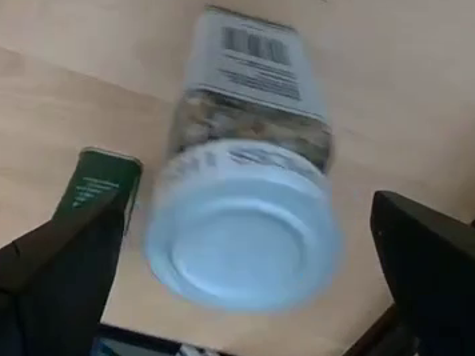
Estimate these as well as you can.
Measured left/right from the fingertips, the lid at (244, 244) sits 2 millimetres left.
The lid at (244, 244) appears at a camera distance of 96 millimetres.
